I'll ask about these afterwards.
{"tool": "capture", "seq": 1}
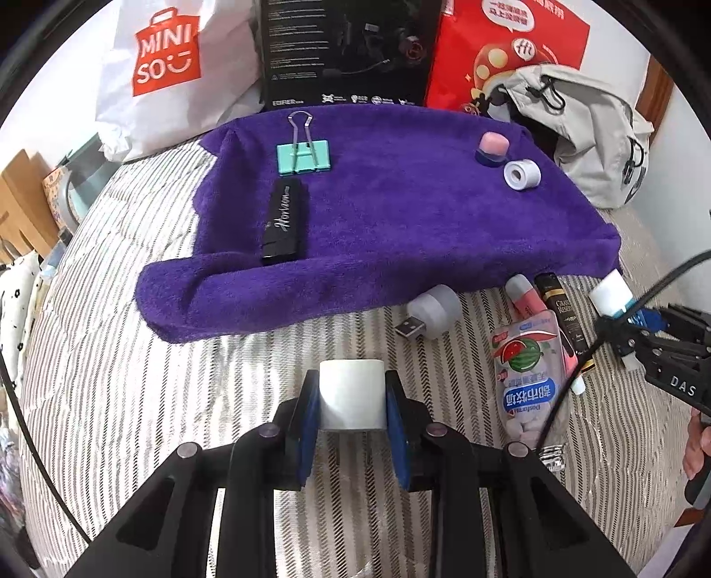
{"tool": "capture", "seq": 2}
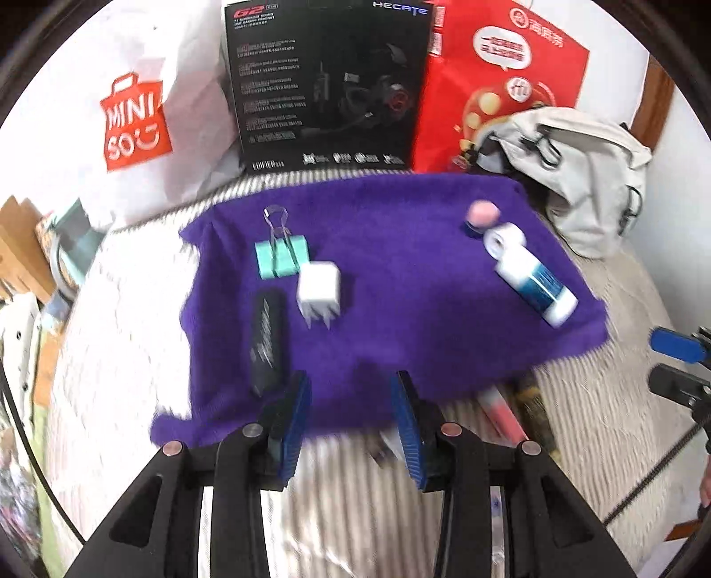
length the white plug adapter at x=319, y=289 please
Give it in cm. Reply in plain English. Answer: 4.3 centimeters or so.
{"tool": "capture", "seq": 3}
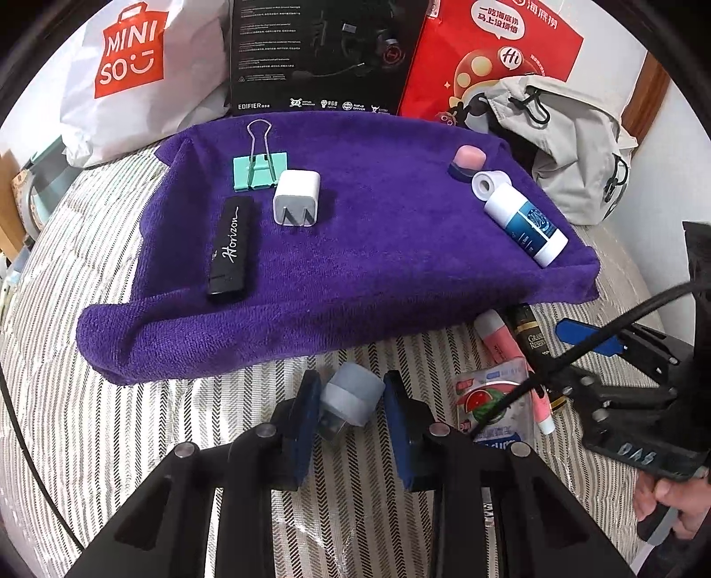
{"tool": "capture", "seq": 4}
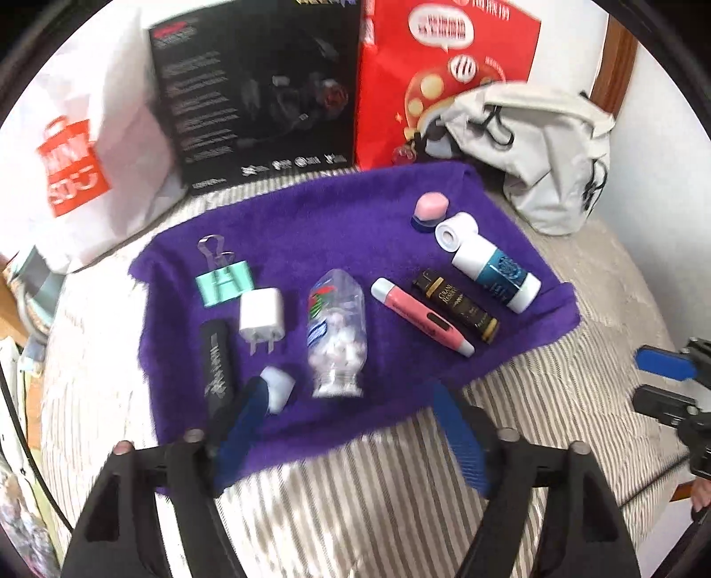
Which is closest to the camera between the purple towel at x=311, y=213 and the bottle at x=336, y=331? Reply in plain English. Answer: The bottle is nearer the lens.
